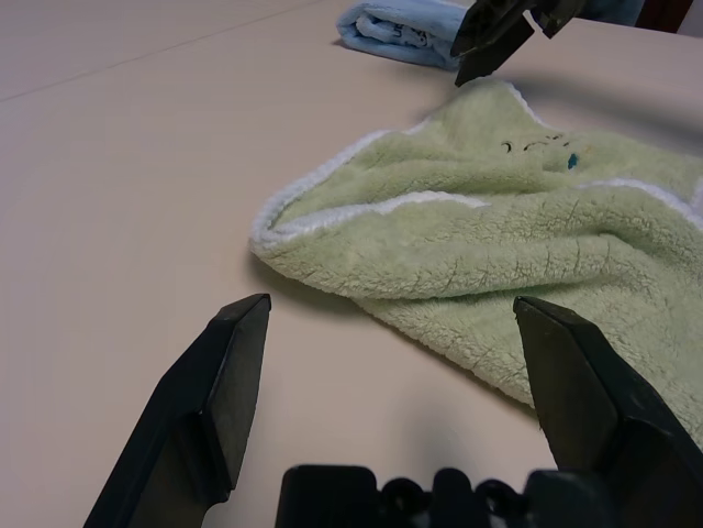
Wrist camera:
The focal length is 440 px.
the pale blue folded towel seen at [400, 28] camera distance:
18 inches
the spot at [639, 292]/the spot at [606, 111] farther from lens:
the spot at [606, 111]
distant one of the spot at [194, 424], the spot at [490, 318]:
the spot at [490, 318]
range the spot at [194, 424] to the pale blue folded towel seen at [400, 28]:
19 inches
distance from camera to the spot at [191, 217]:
10 inches
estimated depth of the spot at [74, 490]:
6 inches
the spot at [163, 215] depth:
10 inches
